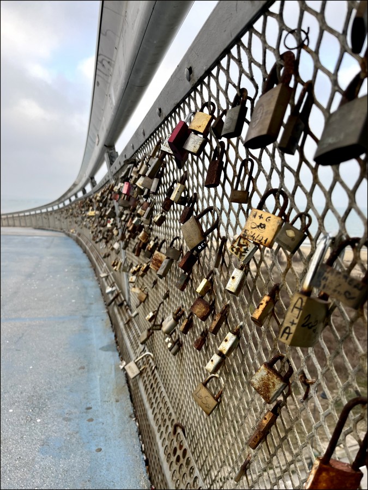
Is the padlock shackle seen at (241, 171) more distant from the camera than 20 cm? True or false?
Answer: true
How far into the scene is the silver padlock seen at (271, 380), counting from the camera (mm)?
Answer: Its depth is about 337 mm.
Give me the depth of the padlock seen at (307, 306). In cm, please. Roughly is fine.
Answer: Maybe 27 cm.
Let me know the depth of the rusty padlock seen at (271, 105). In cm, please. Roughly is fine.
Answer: Estimated at 28 cm.
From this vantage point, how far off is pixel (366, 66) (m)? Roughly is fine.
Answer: It's 0.24 m away.
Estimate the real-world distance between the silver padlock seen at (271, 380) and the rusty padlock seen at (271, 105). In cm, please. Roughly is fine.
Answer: Around 23 cm, point to point.
